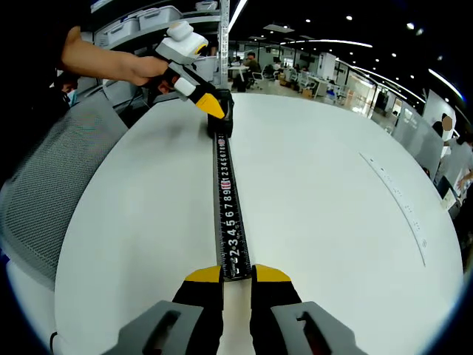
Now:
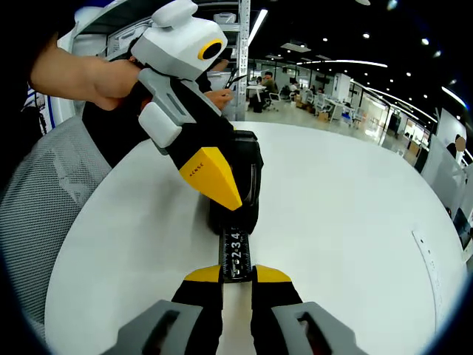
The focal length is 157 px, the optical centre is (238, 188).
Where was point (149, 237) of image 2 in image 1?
[171, 147]
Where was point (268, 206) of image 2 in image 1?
[241, 129]
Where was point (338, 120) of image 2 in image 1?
[322, 96]
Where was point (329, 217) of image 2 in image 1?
[281, 134]
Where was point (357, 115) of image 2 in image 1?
[342, 92]
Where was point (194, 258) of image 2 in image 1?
[199, 149]
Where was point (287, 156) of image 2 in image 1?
[257, 110]
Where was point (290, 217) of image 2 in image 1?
[254, 133]
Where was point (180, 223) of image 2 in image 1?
[190, 139]
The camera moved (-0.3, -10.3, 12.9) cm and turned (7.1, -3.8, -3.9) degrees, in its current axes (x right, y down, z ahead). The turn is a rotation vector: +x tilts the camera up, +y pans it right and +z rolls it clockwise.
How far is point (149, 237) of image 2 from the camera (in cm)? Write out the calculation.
In image 1: (171, 147)
Lens distortion: too large to triangulate
Depth ≈ 14.6 cm
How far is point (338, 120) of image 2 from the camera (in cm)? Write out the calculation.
In image 1: (322, 96)
Lens distortion: too large to triangulate
Depth ≈ 370.4 cm
